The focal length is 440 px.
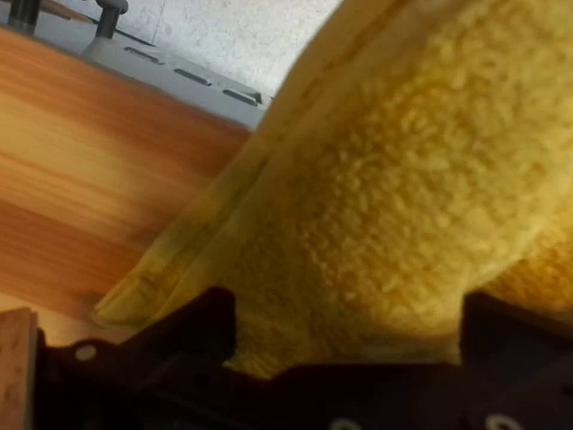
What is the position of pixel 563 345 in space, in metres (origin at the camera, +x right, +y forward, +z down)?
(0.061, 0.103, 0.029)

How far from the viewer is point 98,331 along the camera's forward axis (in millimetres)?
135

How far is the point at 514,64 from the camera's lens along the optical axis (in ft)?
0.316

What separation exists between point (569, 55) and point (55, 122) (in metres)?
0.122

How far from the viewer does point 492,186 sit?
10.4cm

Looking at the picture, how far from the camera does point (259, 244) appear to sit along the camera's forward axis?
0.393ft

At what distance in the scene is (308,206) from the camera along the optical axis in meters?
0.109

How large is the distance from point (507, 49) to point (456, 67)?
0.41 inches

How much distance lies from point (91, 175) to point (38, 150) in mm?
16

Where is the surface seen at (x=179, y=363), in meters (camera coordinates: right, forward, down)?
(-0.022, 0.087, 0.030)

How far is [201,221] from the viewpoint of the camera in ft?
0.398

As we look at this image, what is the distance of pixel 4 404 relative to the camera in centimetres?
7.6

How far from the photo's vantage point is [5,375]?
83 millimetres

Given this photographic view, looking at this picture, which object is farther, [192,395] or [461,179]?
[461,179]

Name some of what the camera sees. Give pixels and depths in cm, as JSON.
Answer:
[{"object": "yellow cloth", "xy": [392, 209], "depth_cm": 10.4}]

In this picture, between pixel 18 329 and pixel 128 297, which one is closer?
pixel 18 329

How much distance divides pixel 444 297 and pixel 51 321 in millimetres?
116

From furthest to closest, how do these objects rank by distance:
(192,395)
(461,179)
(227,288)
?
(227,288) > (461,179) > (192,395)
